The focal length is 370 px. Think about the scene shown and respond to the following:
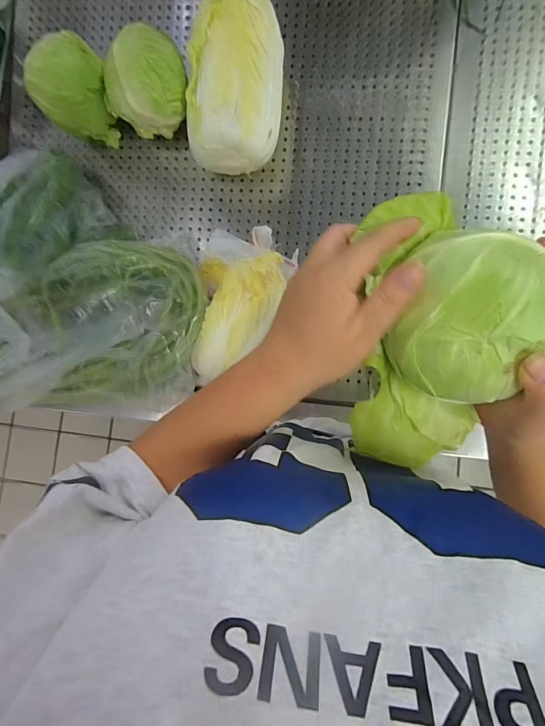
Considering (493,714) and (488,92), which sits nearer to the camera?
(493,714)

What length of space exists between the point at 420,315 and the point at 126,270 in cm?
40.4

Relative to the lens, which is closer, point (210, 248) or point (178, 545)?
point (178, 545)

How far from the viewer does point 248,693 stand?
144 mm

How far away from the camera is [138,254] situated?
501 mm

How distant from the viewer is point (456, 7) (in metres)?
0.506

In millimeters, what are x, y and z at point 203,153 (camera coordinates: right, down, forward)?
(-92, -281, 500)

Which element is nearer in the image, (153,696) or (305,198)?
(153,696)

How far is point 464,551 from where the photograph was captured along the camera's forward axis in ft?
0.621

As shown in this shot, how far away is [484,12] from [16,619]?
791mm

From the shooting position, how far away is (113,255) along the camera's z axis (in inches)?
19.41

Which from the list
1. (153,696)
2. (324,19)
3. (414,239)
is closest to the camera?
(153,696)

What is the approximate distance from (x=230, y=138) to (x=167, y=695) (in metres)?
0.528

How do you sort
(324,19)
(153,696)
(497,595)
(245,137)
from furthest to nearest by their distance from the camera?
1. (324,19)
2. (245,137)
3. (497,595)
4. (153,696)

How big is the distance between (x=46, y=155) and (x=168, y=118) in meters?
0.184

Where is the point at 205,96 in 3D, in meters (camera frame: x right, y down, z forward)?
(-0.084, -0.335, 0.468)

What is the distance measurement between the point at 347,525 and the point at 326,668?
0.065 metres

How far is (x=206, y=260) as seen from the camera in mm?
573

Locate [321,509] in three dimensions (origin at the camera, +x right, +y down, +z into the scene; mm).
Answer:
(27, 83, 211)

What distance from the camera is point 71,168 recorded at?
53.9 centimetres

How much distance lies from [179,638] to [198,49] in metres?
0.596

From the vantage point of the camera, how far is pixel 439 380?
238 mm

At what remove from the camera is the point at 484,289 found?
214 millimetres
